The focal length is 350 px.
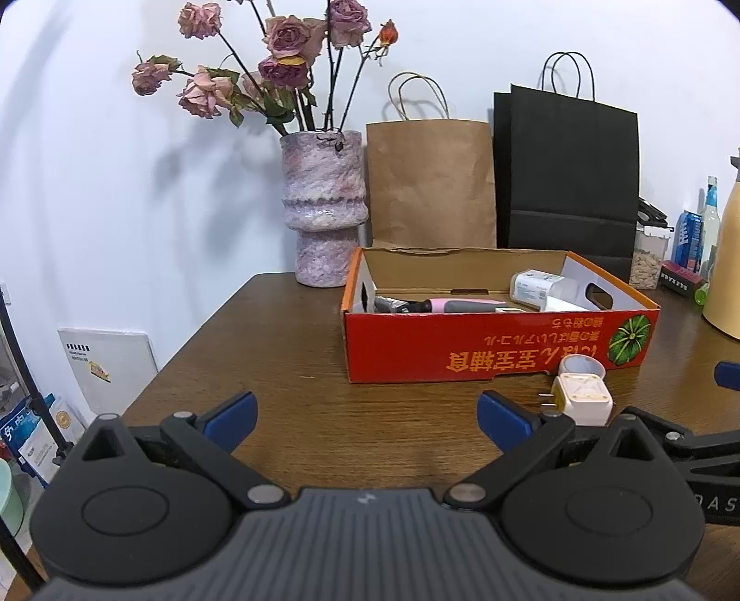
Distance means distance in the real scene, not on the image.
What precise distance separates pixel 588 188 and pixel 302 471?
0.55m

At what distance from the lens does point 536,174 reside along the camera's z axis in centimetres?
44.8

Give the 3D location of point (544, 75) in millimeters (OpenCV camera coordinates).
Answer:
(319, -424, 458)

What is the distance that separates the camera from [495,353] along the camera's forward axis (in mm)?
285

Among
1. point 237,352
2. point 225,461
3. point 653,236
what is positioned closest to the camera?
point 225,461

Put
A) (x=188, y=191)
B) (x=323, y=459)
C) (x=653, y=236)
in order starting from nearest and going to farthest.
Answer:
1. (x=323, y=459)
2. (x=653, y=236)
3. (x=188, y=191)

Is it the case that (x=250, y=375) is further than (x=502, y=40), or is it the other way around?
(x=502, y=40)

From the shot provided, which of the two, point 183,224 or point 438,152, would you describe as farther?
point 183,224

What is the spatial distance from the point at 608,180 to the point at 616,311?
1.030ft

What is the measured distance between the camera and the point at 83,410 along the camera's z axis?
88.8cm

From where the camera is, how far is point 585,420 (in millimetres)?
216

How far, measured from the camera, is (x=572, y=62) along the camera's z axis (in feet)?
1.46

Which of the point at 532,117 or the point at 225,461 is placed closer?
the point at 225,461

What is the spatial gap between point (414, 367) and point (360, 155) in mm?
346

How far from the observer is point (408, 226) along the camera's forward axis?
0.54 meters

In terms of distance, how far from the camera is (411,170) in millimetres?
512

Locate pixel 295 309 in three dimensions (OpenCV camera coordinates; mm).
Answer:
(-98, 1, 463)

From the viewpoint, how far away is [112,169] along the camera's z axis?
1.884 feet

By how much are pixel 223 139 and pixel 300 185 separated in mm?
243

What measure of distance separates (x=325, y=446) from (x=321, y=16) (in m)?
0.66

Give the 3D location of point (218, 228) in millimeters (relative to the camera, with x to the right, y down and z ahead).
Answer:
(-294, -158, 625)

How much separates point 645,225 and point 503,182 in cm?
28.1

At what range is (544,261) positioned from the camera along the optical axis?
47.3cm
